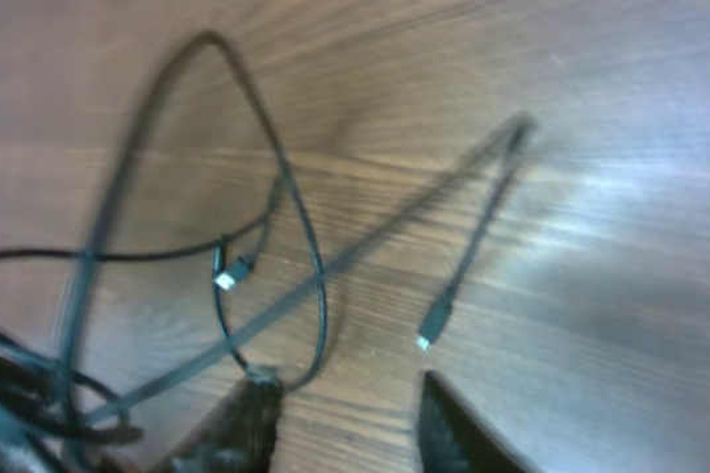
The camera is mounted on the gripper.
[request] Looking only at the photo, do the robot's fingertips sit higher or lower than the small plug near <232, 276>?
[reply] lower
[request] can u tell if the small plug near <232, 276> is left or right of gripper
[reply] left
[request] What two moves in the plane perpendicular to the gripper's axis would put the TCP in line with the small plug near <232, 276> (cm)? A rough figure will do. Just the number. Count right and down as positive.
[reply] -11, 11
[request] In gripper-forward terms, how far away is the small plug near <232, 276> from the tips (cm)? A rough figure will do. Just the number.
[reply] 24
